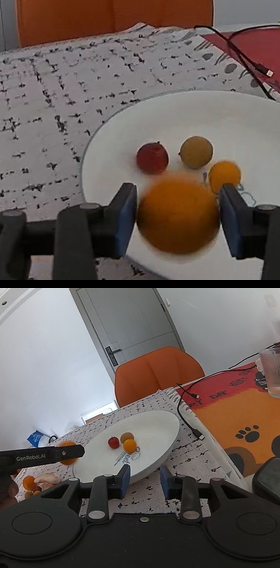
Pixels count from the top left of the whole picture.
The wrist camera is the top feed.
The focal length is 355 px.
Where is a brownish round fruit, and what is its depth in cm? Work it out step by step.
Location: (196, 152)
Edges: (183, 165), (208, 140)
Span in the image = √((208 − 183)² + (165 − 140)²) = 35 px
True span ≈ 2.7 cm
Distance from the camera = focal length × true span ÷ span in the image = 355 × 2.7 ÷ 35 = 27.4 cm
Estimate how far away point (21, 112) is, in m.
0.331
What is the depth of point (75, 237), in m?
0.081
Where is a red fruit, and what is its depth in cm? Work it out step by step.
Location: (152, 156)
Edges: (150, 142), (153, 175)
Span in the image = √((153 − 150)² + (175 − 142)²) = 33 px
True span ≈ 2.5 cm
Distance from the camera = focal length × true span ÷ span in the image = 355 × 2.5 ÷ 33 = 26.9 cm
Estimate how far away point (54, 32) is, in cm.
65.5
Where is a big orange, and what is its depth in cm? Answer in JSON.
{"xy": [179, 214], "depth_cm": 12.4}
